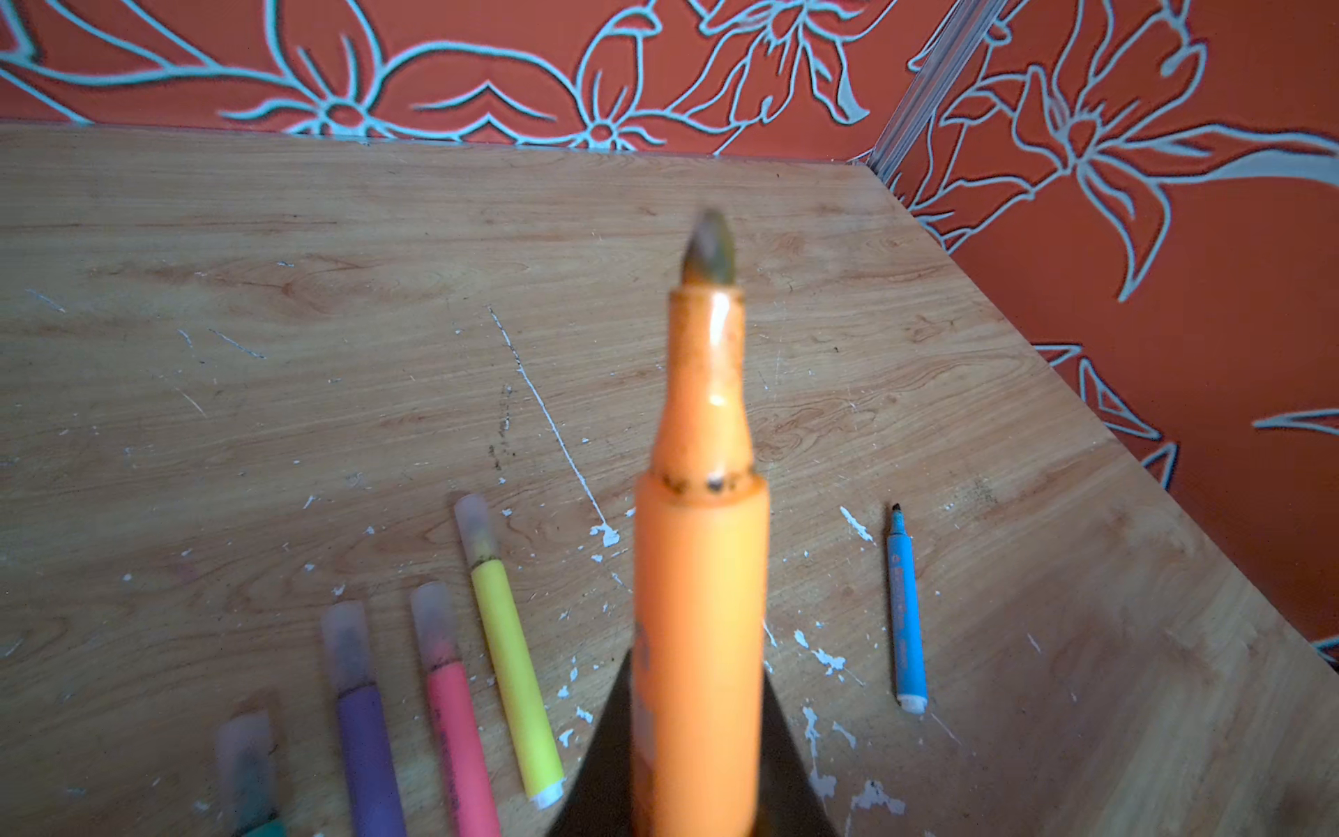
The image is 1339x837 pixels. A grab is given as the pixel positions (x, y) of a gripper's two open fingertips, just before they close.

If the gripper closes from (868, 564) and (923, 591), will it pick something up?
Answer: Yes

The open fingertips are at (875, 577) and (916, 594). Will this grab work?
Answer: Yes

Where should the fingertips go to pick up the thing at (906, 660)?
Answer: [[857, 576], [936, 615]]

